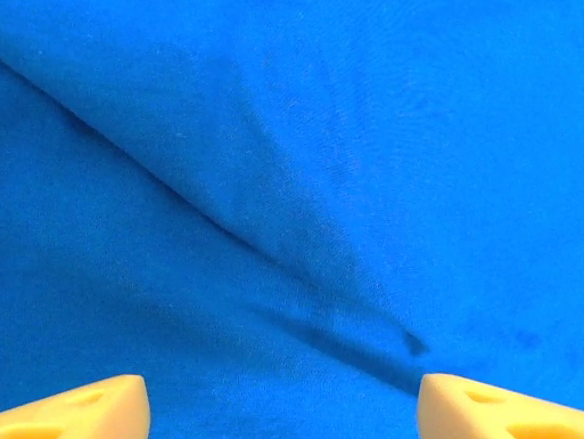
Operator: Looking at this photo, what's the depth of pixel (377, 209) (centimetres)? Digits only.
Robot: 16.2
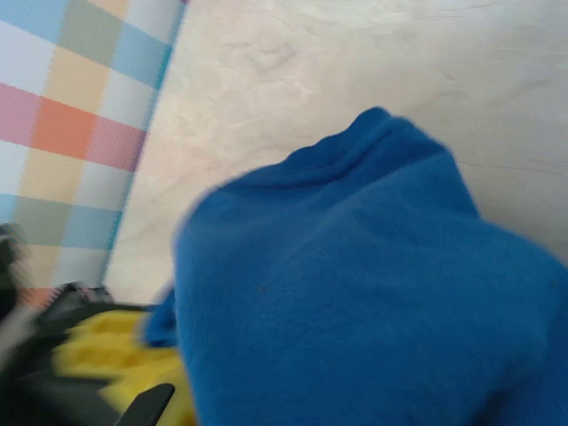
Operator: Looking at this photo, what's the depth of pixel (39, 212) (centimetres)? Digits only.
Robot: 62.0
